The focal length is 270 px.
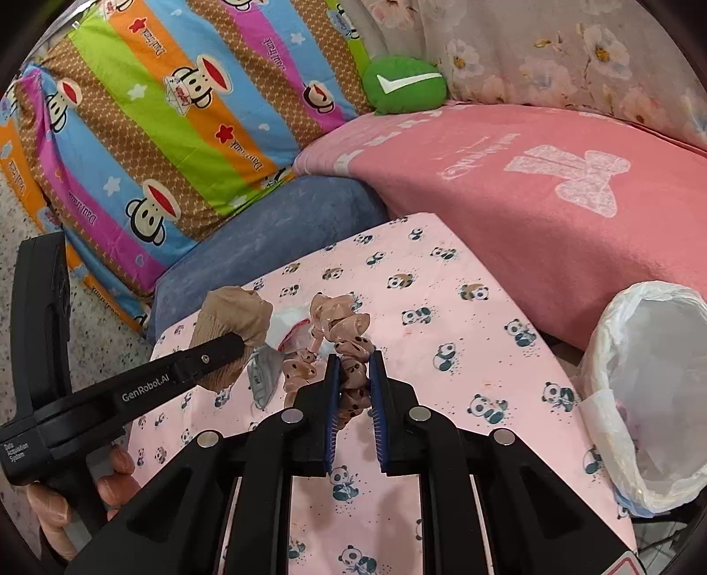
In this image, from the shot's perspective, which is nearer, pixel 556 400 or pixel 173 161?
pixel 556 400

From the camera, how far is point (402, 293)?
343 mm

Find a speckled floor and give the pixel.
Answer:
(10, 239)

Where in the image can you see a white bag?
(650, 389)

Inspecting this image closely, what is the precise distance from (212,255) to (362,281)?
0.56 m

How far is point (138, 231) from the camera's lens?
668 mm

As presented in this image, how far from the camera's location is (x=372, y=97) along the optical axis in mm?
929

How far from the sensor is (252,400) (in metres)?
0.31

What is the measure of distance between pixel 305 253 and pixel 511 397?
0.58 m

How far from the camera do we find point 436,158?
485 mm

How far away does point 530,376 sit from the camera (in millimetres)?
208

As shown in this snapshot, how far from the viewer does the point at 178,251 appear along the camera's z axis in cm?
79.9

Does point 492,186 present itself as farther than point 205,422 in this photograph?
Yes

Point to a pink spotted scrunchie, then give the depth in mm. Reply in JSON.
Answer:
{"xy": [340, 327], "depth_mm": 135}

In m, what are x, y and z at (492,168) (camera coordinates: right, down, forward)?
(0.236, -0.223, 0.394)

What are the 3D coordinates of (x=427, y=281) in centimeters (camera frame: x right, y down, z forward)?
(9.1, -2.0, 34.1)

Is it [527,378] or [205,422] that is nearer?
[527,378]

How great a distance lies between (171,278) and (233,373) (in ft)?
2.53

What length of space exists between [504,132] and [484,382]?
0.60m

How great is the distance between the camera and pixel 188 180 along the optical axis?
2.341 feet
